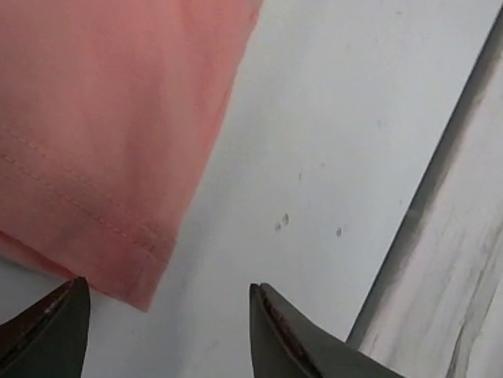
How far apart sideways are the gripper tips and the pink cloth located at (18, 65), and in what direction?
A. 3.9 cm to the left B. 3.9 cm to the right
A.
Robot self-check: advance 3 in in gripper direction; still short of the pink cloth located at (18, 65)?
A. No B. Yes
A.
